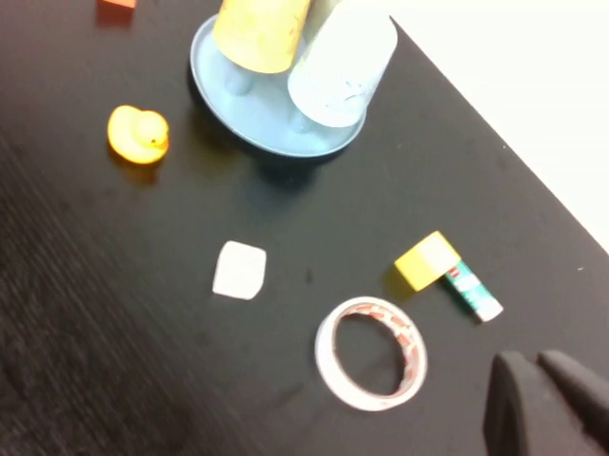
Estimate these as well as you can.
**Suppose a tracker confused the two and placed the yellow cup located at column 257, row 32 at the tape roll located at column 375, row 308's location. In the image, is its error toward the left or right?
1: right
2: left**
1

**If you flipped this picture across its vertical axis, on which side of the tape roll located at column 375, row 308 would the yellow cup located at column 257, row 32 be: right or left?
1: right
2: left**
1

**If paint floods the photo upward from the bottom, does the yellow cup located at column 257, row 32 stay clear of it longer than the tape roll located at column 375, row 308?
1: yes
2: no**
1

